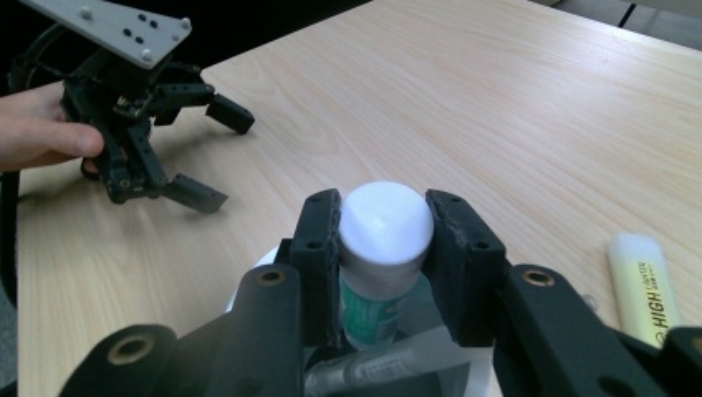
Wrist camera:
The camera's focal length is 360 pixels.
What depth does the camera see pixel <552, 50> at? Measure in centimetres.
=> It's about 37.8 centimetres away.
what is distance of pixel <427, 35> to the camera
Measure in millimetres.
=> Around 430 millimetres.
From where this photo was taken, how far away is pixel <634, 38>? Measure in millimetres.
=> Roughly 374 millimetres.
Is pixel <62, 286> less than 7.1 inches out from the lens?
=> no
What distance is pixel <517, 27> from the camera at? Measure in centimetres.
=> Maybe 41.8 centimetres.
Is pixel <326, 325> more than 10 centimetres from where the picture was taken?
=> no
